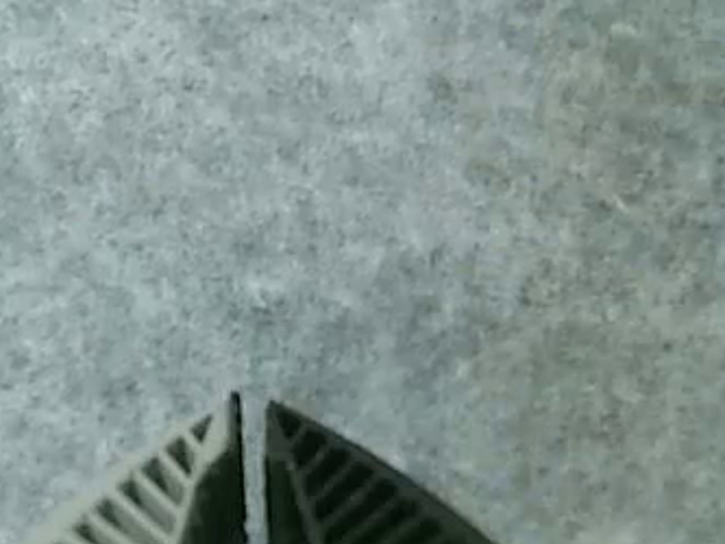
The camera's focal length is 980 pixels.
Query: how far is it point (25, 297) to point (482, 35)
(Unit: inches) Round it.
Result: 3 in.
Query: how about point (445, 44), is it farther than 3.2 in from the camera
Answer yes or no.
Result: Yes.
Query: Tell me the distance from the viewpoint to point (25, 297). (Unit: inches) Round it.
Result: 6 in.
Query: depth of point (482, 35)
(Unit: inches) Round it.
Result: 6 in.
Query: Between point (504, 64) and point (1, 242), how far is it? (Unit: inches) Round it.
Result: 3 in.
